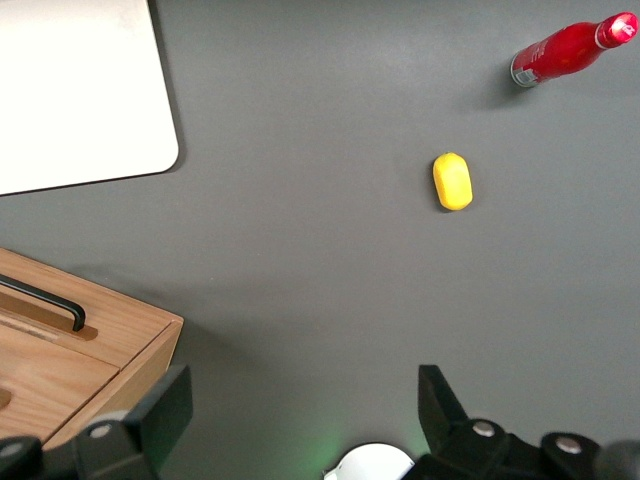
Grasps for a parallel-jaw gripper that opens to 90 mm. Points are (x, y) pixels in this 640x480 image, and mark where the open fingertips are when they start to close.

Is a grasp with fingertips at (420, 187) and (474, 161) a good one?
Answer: Yes

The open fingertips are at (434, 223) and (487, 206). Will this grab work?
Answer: No

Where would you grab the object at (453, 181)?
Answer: [[427, 188], [470, 175]]

